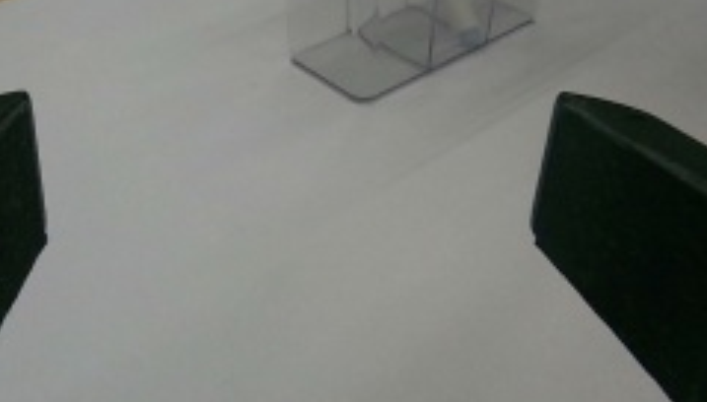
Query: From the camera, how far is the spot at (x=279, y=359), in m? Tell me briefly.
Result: Somewhere near 0.203 meters.
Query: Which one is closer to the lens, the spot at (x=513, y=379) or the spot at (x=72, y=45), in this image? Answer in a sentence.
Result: Pretty sure it's the spot at (x=513, y=379).
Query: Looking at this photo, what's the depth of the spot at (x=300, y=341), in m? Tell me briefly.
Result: Estimated at 0.208 meters.
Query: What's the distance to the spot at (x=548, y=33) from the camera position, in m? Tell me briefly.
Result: Roughly 0.356 meters.
